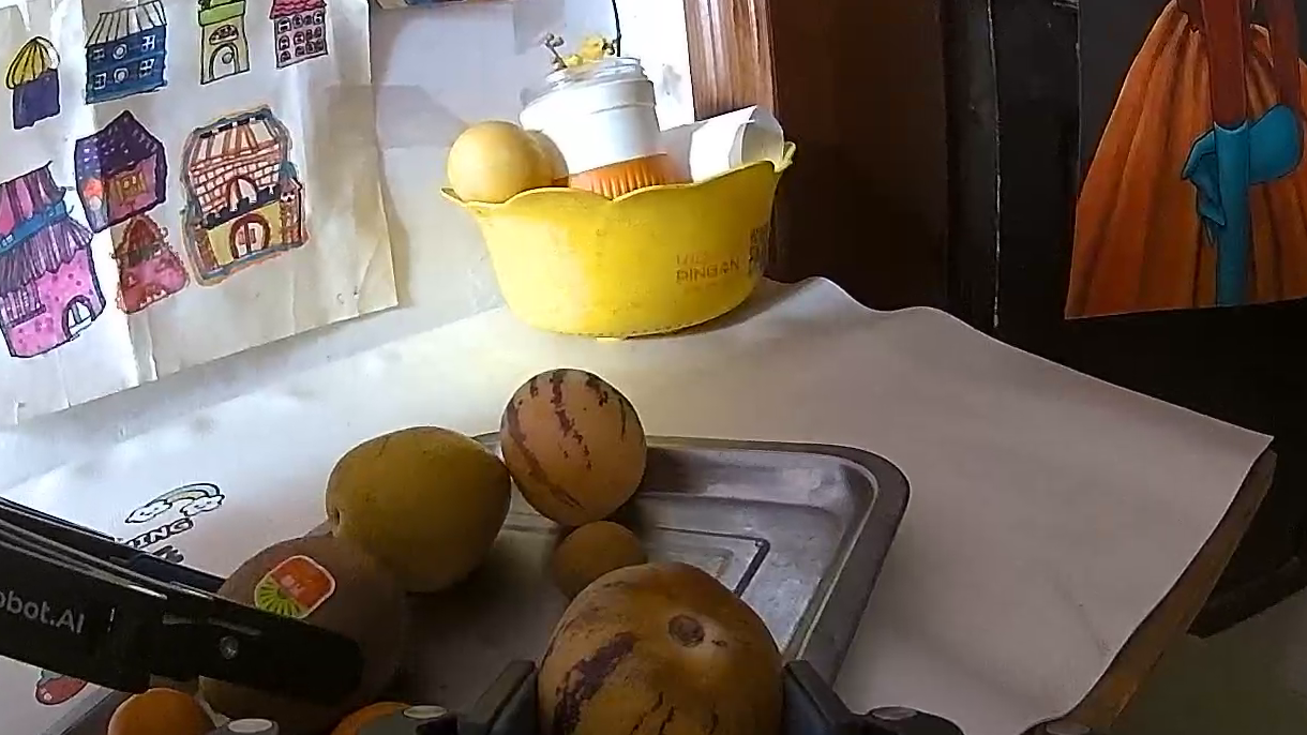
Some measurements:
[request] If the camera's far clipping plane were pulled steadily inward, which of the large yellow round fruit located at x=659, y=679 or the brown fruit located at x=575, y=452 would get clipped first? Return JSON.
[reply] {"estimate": "the brown fruit"}
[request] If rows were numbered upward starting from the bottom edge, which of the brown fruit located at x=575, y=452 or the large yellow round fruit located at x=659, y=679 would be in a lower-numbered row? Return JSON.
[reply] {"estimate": "the large yellow round fruit"}
